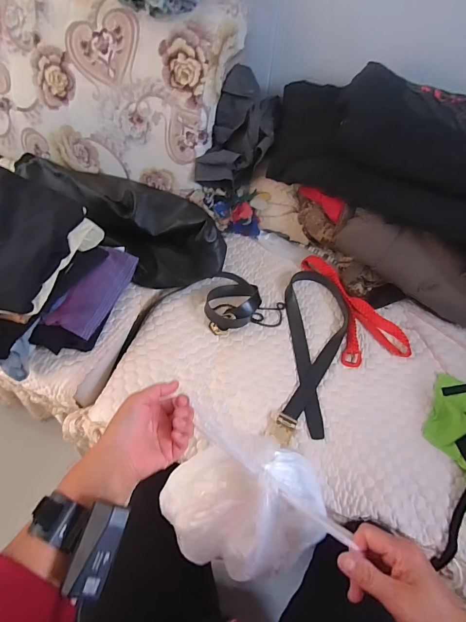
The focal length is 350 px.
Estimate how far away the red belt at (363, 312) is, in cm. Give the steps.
Endpoints: (310, 255), (358, 367)
Actual size ≈ 29.0 cm
Apparent size = √((358 - 310)² + (367 - 255)²) = 122 px
Depth = focal length · actual size / apparent size = 350 · 29.0 / 122 = 83.2 cm
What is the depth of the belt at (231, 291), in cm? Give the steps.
Endpoints: (222, 271), (222, 333)
Actual size ≈ 14.4 cm
Apparent size = 333 - 271 = 62 px
Depth = focal length · actual size / apparent size = 350 · 14.4 / 62 = 81.3 cm
